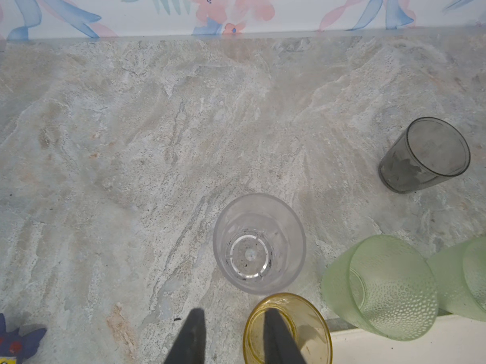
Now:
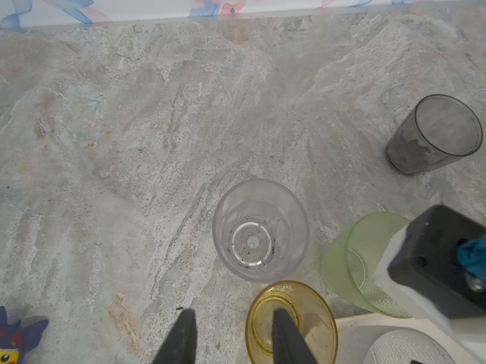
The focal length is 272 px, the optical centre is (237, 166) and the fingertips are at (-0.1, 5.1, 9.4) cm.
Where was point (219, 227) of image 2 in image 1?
[218, 239]
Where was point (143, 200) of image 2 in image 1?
[144, 211]
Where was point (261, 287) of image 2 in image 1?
[258, 299]
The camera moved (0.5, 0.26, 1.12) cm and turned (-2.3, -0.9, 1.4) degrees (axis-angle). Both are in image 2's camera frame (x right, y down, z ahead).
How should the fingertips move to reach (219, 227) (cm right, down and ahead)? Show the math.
Same point in image 1: (218, 239)
Lens distortion: small
With the camera's turn undone = (218, 239) rotated by (2.3, 0.9, -1.4) degrees = (224, 228)
Disparity in x = 224 - 219 = 5 px, too small to triangulate
Depth ~ 23.8 cm
Right of the camera ~ -1.6 cm
Down from the camera ~ 5.0 cm
Offset = (right, down, depth) - fingertips = (-1.6, 5.0, 23.8) - (-0.1, 5.1, 9.4) = (-1.5, -0.1, 14.4) cm
If I closed now, would that point be between the fingertips? no
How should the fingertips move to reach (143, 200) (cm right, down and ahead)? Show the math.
Same point in image 1: (144, 211)
Lens distortion: small
With the camera's turn undone = (144, 211) rotated by (2.3, 0.9, -1.4) degrees = (150, 202)
Disparity in x = 150 - 143 = 7 px, too small to triangulate
Depth ~ 33.0 cm
Right of the camera ~ -11.4 cm
Down from the camera ~ 3.9 cm
Offset = (right, down, depth) - fingertips = (-11.4, 3.9, 33.0) - (-0.1, 5.1, 9.4) = (-11.3, -1.2, 23.6) cm
If I closed now, would that point be between the fingertips? no
